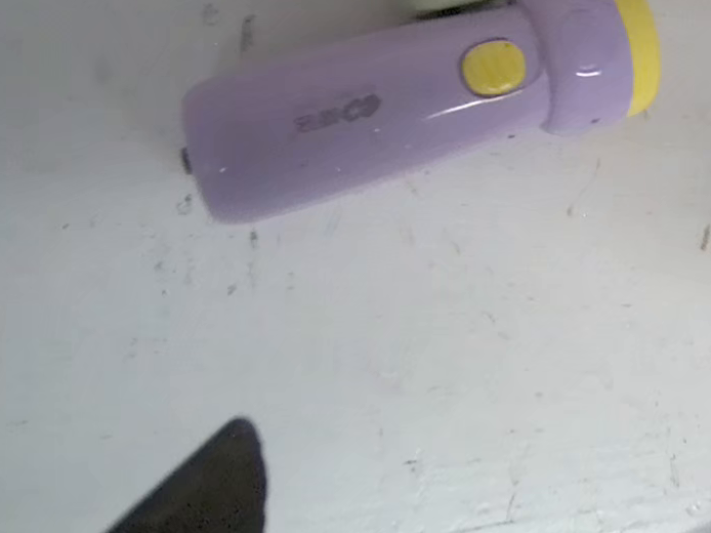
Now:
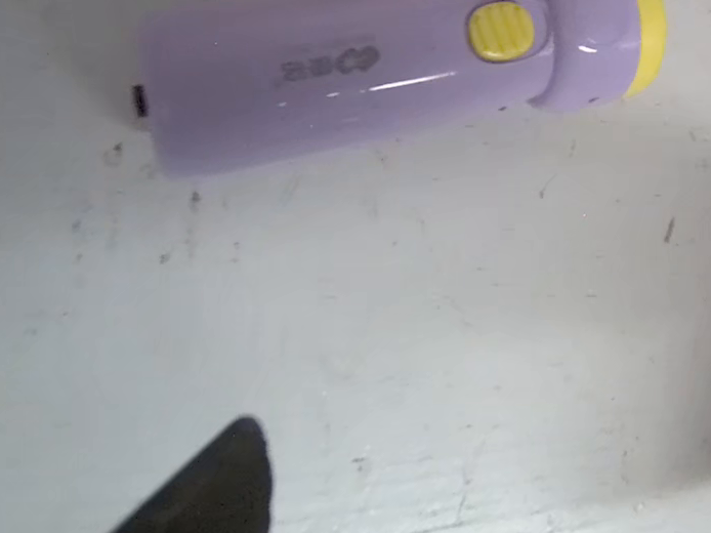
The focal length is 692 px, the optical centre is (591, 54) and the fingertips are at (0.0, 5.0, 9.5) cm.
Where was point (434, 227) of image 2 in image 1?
[468, 249]
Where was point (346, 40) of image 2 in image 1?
[350, 92]
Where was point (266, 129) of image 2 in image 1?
[290, 176]
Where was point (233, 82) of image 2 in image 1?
[256, 138]
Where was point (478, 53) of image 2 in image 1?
[473, 90]
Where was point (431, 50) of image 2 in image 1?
[428, 92]
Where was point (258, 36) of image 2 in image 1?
[275, 96]
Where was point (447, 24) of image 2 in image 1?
[441, 67]
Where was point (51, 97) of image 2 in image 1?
[130, 161]
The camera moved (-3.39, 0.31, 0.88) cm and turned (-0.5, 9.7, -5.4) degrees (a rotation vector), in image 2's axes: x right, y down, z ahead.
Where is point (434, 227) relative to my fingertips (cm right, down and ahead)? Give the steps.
Same point in image 1: (468, 249)
Lens distortion: small
Corrected for the turn = (468, 249) rotated by (0.5, -9.7, 5.4) degrees = (324, 233)
Parallax in x = 324 - 434 = -110 px
Pixels from centre = 324 - 591 = -267 px
Depth = (focal length × move right - pixels from centre × move ahead) / parallax = (692 × (-3.39) - (-267) × 0.88) / (-110) = (-2345.88 - (-234.96)) / (-110) = -2110.92 / (-110) = 19.2 cm
Right of the camera ≈ -4.4 cm
Down from the camera ≈ 4.5 cm
From the fingertips = (right, down, depth) - fingertips = (-4.4, 4.5, 19.2) - (0.0, 5.0, 9.5) = (-4.4, -0.5, 9.7) cm
Would the fingertips close on that exact spot? no
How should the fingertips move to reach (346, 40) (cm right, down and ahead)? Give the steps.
Same point in image 1: (350, 92)
Lens distortion: small
Corrected for the turn = (350, 92) rotated by (0.5, -9.7, 5.4) degrees = (207, 58)
Parallax in x = 207 - 346 = -139 px
Pixels from centre = 207 - 591 = -384 px
Depth = (focal length × move right - pixels from centre × move ahead) / parallax = (692 × (-3.39) - (-384) × 0.88) / (-139) = (-2345.88 - (-337.92)) / (-139) = -2007.96 / (-139) = 14.4 cm
Right of the camera = (x - centre x) × depth / focal length = (346 - 591) × 14.4 / 692 = -5.1 cm
Down from the camera = (y - centre y) × depth / focal length = (40 - 54) × 14.4 / 692 = -0.3 cm
From the fingertips = (right, down, depth) - fingertips = (-5.1, -0.3, 14.4) - (0.0, 5.0, 9.5) = (-5.1, -5.3, 4.9) cm
Would the fingertips close on that exact spot? no
